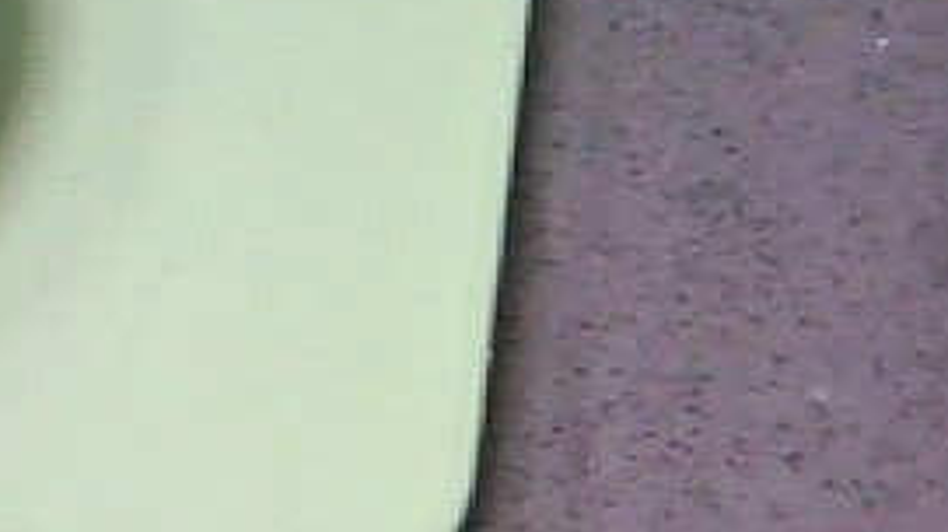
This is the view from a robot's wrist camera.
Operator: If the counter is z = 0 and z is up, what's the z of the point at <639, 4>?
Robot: Its height is 0.000 metres.
